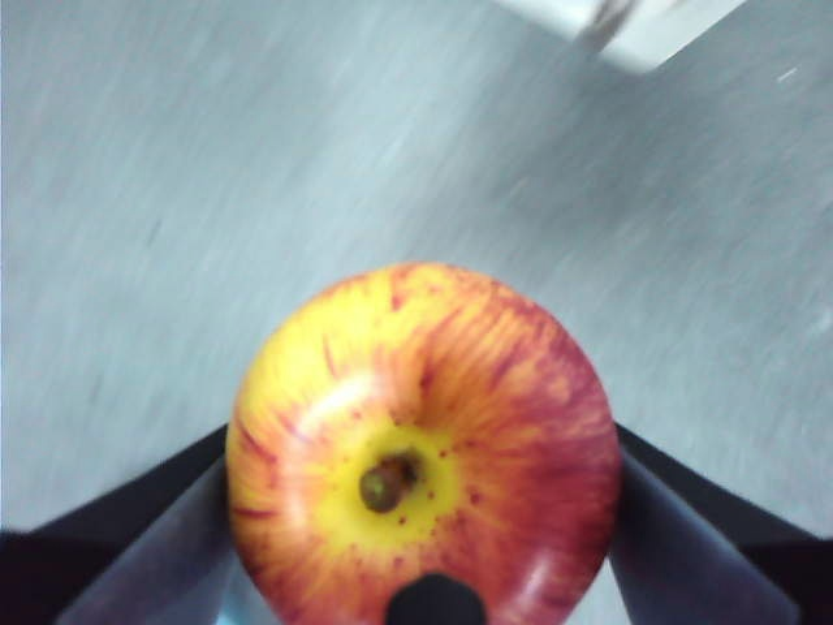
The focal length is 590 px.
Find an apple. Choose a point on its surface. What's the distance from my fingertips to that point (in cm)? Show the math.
Where the fingertips would meet: pixel (426, 424), depth ≈ 13.4 cm
Apple: pixel (421, 429), depth ≈ 8.7 cm
Forward = object depth - fingertip depth = 8.7 - 13.4 = -4.7 cm
Right of the fingertips ≈ -0.1 cm
Down from the fingertips ≈ -0.8 cm
Total distance = √(forward² + right² + down²) = √((-4.7)² + (-0.1)² + (-0.8)²) = 4.8 cm
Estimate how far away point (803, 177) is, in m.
0.270
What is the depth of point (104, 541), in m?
0.073
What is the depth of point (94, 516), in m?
0.083
